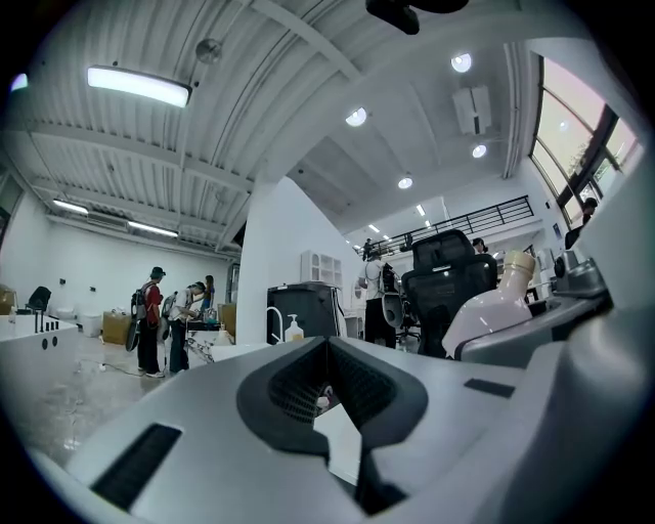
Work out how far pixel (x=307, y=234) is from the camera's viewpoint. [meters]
3.38 m
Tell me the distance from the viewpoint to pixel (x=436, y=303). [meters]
0.76 m
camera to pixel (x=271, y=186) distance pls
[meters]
1.81 m
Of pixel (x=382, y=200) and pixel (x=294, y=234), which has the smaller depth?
pixel (x=294, y=234)
